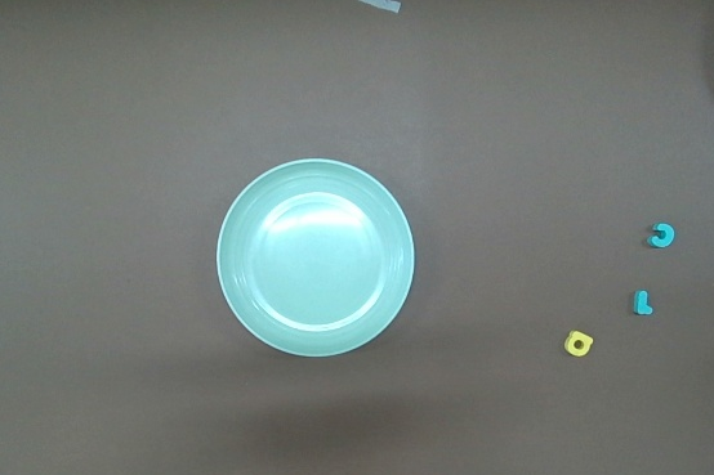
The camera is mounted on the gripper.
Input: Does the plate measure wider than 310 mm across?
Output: no
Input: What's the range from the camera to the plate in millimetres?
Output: 519
